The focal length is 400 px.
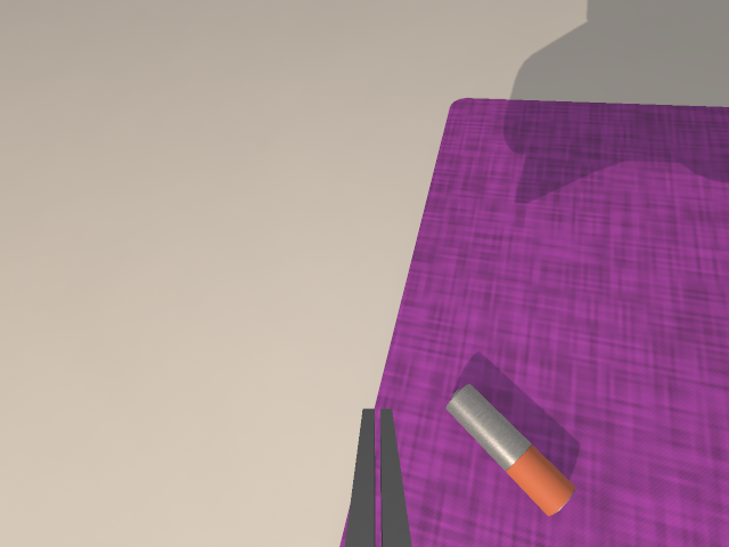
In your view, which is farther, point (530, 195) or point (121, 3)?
point (121, 3)

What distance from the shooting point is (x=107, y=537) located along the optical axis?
17.0cm

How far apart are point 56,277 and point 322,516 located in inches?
8.51

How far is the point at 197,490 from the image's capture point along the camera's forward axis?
0.173m

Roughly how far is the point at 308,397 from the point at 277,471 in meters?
0.033

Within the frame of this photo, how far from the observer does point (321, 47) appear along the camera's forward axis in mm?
317

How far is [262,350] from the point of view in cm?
20.0

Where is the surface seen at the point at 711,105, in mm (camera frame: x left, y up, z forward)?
(-195, 94, 225)

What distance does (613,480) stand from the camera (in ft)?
0.488

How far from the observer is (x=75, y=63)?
1.221 ft

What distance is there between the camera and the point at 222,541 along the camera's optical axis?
162mm

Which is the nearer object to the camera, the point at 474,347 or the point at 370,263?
the point at 474,347

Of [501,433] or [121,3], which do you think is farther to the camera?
[121,3]

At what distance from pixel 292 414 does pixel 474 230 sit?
0.129 metres

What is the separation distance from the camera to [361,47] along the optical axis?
1.009ft

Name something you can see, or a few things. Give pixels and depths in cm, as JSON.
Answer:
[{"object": "battery", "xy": [510, 450], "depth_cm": 14.7}]

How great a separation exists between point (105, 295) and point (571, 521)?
0.255 meters

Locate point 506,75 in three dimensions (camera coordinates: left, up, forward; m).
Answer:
(-0.094, 0.131, 0.265)
